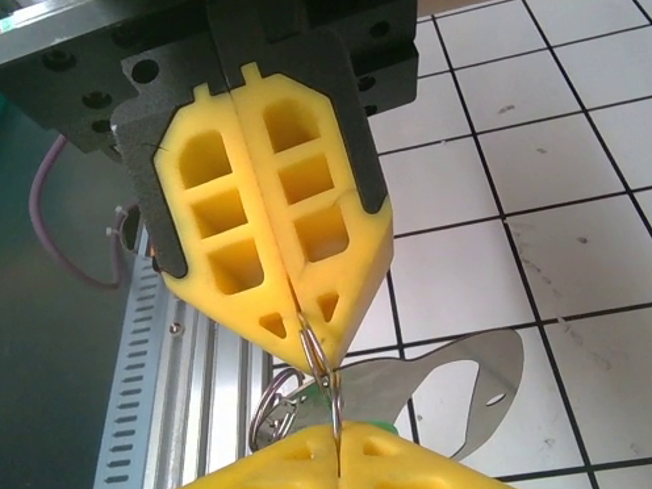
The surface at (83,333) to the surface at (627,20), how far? 0.609 m
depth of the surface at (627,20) 0.530 m
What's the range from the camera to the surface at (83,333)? 0.452 m
